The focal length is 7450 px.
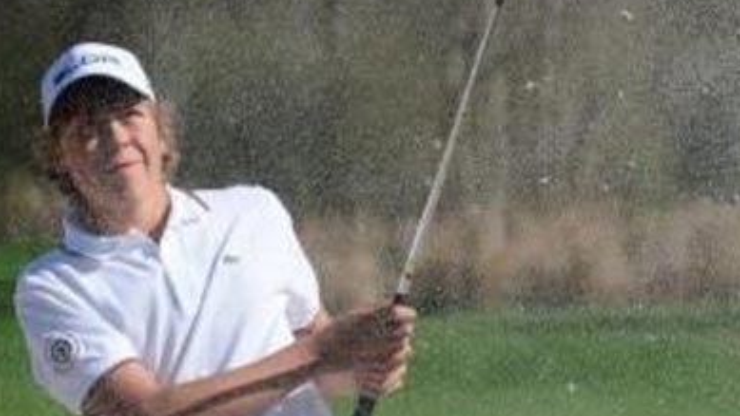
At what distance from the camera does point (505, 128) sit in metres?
15.6

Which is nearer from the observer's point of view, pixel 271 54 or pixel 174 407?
pixel 174 407

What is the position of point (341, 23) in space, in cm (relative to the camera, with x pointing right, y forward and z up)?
(-6, 1539, 38)

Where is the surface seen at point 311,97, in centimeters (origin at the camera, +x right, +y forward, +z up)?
(-12, 1532, 23)

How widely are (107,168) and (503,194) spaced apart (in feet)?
22.3

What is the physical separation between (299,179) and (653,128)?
2.52 feet

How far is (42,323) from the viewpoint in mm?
8793

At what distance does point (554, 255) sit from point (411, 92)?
48 cm

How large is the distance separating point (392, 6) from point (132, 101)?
21.4 feet

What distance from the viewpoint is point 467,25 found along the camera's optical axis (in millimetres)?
15412

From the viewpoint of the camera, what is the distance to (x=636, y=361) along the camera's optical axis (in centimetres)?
1575

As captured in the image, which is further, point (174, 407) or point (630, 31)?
point (630, 31)

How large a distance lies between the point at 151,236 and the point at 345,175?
6523mm

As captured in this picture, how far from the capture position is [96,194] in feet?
29.1

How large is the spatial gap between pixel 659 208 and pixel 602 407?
0.49 meters

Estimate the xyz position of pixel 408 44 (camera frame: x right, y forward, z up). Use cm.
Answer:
(8, 1538, 34)

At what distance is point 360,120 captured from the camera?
607 inches

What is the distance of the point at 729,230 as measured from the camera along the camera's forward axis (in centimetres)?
1572

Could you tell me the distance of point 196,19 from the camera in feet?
49.8

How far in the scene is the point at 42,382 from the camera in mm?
8917
